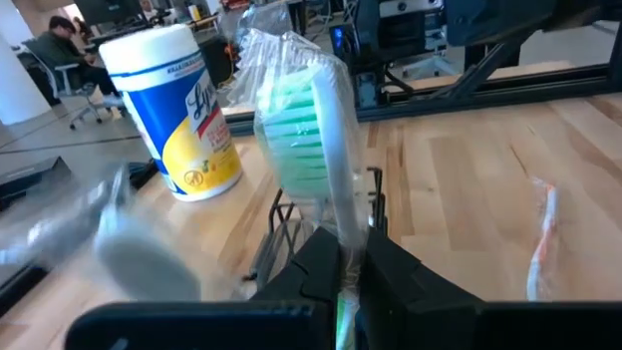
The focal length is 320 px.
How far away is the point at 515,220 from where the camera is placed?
29.8 centimetres

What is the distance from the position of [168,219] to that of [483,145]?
42.9 centimetres

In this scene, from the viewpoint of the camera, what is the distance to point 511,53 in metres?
0.467

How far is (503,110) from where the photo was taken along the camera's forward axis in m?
0.494

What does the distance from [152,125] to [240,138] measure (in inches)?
9.40

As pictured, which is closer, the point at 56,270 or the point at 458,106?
the point at 56,270

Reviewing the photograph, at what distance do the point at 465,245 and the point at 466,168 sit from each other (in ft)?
0.434

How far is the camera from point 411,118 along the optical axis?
21.20 inches

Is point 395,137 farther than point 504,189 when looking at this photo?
Yes

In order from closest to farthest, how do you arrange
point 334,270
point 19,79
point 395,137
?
point 334,270 < point 395,137 < point 19,79

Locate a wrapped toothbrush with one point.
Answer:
[318, 146]

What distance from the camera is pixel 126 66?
1.173ft

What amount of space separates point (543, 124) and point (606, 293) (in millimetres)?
285

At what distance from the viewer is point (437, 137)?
0.468 m

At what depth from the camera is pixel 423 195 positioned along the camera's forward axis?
36.0cm

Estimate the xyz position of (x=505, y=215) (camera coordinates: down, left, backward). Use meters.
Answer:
(0.039, -0.188, -0.306)

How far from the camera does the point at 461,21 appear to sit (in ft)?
0.659

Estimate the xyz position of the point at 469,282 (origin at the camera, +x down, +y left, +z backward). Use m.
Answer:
(0.086, -0.127, -0.254)
